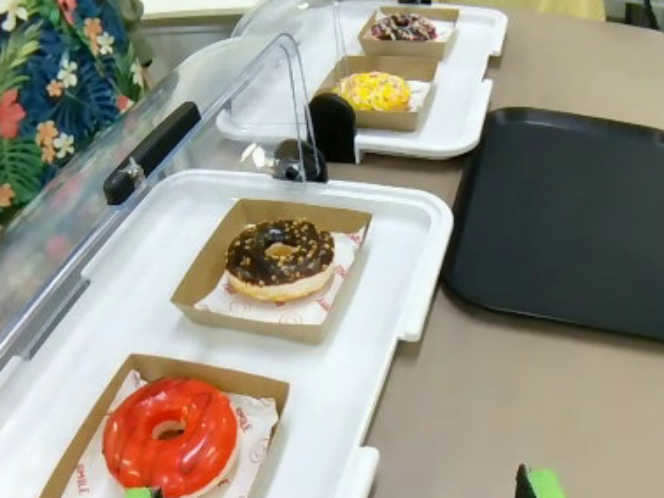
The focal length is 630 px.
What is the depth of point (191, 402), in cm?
41.9
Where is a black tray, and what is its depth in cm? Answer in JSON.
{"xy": [586, 221], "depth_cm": 55.6}
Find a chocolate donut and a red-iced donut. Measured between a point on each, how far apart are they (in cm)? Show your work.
Chocolate donut: pixel (279, 258), depth ≈ 52.2 cm
Red-iced donut: pixel (170, 441), depth ≈ 40.5 cm
Difference across the image ≈ 14.8 cm
Depth difference = 52.2 − 40.5 = 11.7 cm
Straight-line distance = √(difference across the image² + depth difference²) = √(14.8² + 11.7²) = 18.9 cm
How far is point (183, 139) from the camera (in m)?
0.361
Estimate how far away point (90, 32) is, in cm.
63.7
